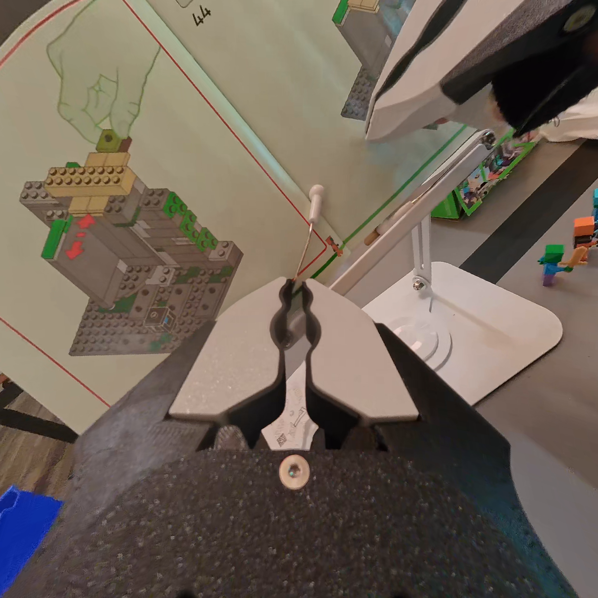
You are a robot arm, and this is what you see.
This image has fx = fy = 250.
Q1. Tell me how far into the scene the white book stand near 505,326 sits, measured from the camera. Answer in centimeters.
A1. 24.7 centimeters.

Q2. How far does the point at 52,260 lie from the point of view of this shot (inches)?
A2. The camera is 5.0 inches from the point at 52,260.

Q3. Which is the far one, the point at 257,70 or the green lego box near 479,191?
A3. The more distant is the green lego box near 479,191.

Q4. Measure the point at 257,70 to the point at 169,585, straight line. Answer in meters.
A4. approx 0.198 meters

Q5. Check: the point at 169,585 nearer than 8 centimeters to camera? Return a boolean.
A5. True

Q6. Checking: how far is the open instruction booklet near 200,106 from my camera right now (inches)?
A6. The camera is 5.0 inches from the open instruction booklet near 200,106.

